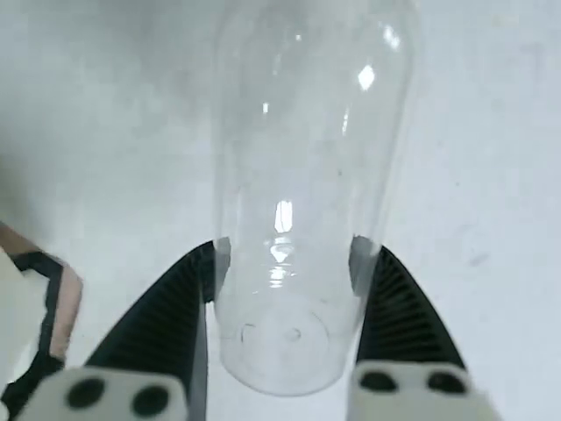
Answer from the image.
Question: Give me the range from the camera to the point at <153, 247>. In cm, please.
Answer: roughly 21.3 centimetres

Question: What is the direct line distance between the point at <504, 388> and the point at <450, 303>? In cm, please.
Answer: roughly 8.0 centimetres

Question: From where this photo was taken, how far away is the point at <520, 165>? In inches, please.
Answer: roughly 8.1 inches

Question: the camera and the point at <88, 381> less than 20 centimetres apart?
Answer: yep

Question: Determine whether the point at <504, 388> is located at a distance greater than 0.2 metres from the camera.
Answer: yep

